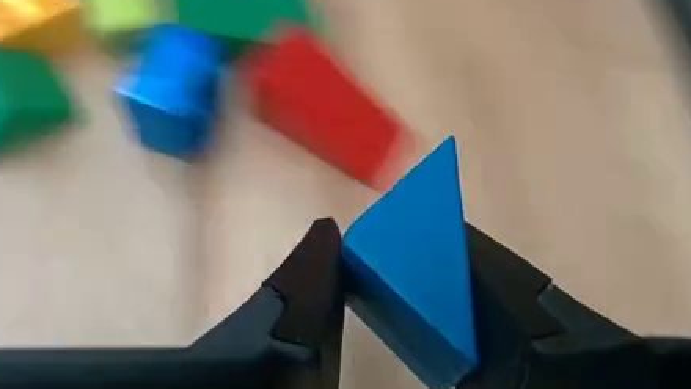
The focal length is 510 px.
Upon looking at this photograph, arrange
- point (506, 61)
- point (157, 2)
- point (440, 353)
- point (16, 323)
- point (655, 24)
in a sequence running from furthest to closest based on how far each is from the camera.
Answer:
1. point (655, 24)
2. point (506, 61)
3. point (157, 2)
4. point (16, 323)
5. point (440, 353)

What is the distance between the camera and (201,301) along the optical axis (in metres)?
0.159

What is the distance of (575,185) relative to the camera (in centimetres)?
20.4

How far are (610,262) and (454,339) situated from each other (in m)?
0.141

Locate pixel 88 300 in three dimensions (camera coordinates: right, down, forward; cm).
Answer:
(-7.7, 3.2, 15.3)

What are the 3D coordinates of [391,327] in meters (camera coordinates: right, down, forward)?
(0.008, 0.023, 0.091)

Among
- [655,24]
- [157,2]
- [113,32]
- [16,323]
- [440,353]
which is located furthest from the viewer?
[655,24]

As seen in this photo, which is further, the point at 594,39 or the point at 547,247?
the point at 594,39

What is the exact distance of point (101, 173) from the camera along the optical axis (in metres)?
0.169

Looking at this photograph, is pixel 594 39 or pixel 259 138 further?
pixel 594 39

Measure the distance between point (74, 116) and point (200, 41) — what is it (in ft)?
0.174

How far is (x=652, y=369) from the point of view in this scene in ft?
0.138

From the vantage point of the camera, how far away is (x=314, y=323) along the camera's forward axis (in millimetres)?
66

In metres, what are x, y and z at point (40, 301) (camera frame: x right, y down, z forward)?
(-0.091, 0.032, 0.150)

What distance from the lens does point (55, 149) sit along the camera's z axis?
0.169m

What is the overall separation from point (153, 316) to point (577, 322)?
12.6 centimetres

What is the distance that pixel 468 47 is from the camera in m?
0.223

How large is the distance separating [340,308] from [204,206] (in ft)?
0.315

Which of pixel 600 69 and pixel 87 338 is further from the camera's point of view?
pixel 600 69

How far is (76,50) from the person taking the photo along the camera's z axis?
7.29 inches

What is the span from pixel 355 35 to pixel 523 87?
3.00 inches

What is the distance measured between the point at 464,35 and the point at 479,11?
0.019 metres

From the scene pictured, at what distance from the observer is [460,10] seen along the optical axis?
0.232 metres
